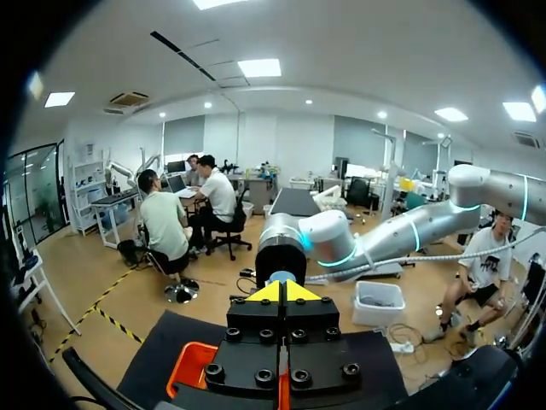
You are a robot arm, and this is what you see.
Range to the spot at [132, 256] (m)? About 1.67 metres.
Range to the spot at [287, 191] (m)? About 2.28 metres.
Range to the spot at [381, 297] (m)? About 1.32 metres.
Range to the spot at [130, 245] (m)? About 1.71 metres.
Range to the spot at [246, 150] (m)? About 4.58 metres.
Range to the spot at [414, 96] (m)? About 2.04 metres.
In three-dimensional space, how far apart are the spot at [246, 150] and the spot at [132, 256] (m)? About 3.79 metres.
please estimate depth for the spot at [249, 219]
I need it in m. About 3.43 metres.
